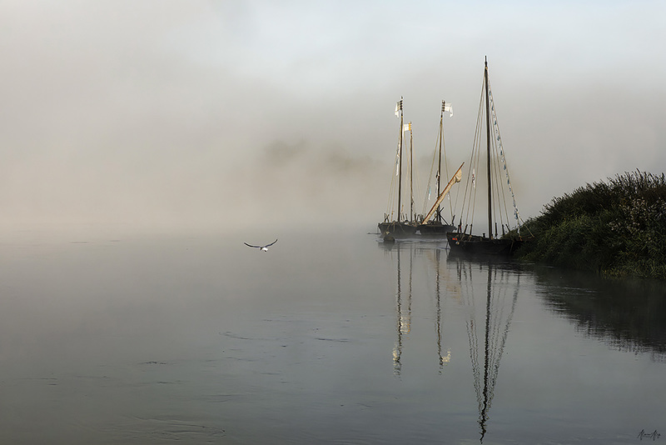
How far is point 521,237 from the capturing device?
5569cm

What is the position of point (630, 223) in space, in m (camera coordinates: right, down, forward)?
(16.18, 0.07, 38.47)

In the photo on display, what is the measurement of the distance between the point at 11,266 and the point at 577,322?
4149 cm

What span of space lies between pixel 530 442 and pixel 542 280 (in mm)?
27736

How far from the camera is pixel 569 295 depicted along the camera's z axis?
1235 inches

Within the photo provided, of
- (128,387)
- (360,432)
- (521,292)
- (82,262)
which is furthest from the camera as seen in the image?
(82,262)

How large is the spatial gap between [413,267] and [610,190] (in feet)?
45.3

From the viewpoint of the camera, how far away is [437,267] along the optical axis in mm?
48438

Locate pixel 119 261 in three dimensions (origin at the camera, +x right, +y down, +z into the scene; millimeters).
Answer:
(-16902, 3064, 56000)

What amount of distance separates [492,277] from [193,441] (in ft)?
103

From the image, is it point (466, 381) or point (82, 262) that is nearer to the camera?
point (466, 381)

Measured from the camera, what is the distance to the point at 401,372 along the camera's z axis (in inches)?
657

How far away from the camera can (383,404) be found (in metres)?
13.9

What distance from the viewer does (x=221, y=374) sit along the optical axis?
651 inches

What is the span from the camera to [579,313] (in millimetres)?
26031

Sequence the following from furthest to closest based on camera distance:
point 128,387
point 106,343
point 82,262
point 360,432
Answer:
point 82,262, point 106,343, point 128,387, point 360,432

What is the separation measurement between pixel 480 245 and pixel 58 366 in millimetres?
41422

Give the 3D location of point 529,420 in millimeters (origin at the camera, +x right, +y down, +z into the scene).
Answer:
(3576, 3607, 12906)

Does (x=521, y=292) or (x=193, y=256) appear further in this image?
(x=193, y=256)

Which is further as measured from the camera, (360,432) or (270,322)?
(270,322)

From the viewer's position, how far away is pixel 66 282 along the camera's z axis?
4019cm

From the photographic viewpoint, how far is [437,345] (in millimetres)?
20219

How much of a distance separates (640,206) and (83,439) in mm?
32934
